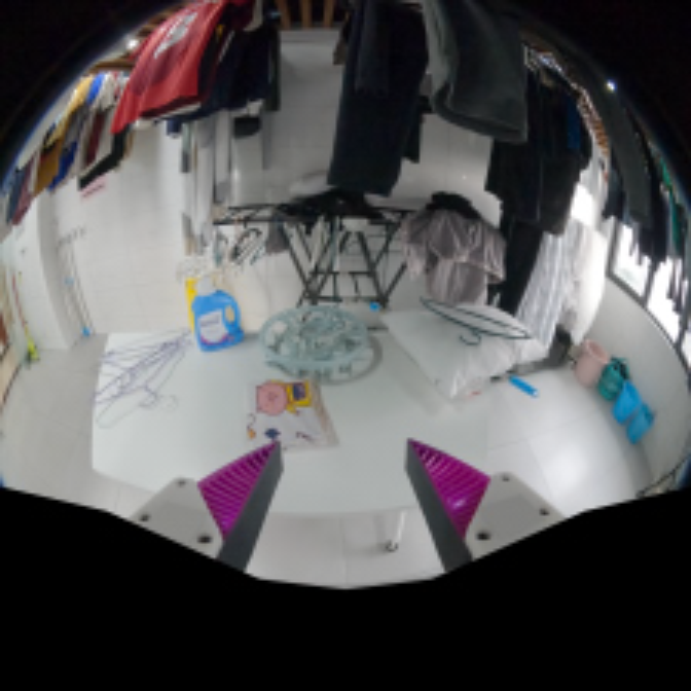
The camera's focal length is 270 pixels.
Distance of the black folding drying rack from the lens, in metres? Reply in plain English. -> That's 1.427 meters.
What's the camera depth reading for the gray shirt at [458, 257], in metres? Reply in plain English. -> Roughly 1.182 meters.
